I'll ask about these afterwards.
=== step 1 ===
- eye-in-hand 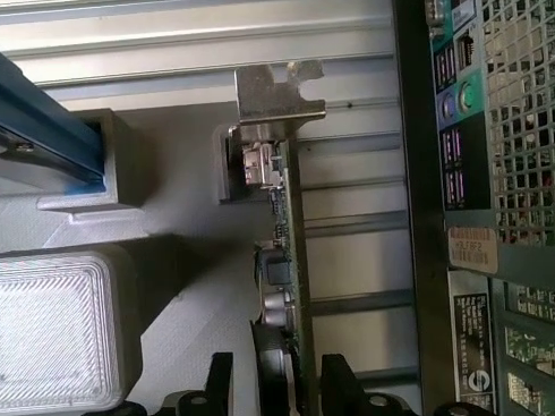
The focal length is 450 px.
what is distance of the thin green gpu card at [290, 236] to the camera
13.8 cm, roughly.
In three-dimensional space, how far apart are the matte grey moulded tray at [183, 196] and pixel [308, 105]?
About 13.1 cm apart.
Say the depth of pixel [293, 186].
It's roughly 14.0 cm from the lens.
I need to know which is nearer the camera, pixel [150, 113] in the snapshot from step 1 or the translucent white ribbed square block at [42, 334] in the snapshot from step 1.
the translucent white ribbed square block at [42, 334] in the snapshot from step 1
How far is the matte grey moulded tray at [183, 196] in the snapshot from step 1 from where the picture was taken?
Roughly 21.6 cm.
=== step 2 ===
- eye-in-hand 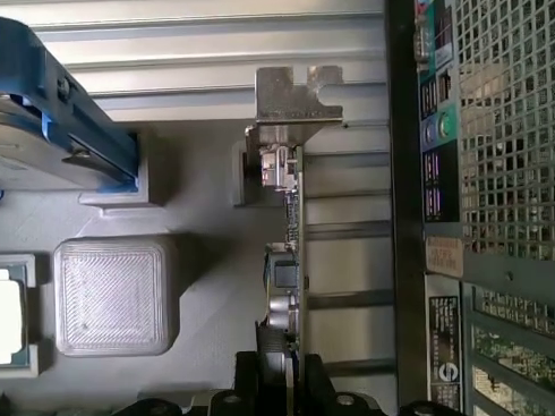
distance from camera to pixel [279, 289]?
Around 14.6 cm.
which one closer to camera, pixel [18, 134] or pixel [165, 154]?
Pixel [18, 134], I think.
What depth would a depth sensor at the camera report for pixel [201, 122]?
Roughly 25.1 cm.
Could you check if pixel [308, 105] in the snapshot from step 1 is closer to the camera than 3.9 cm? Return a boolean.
False
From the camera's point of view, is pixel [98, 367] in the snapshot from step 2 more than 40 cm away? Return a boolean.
False
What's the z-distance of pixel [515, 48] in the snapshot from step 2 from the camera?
I'd estimate 16.7 cm.
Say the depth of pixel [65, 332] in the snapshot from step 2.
10.1 cm, roughly.
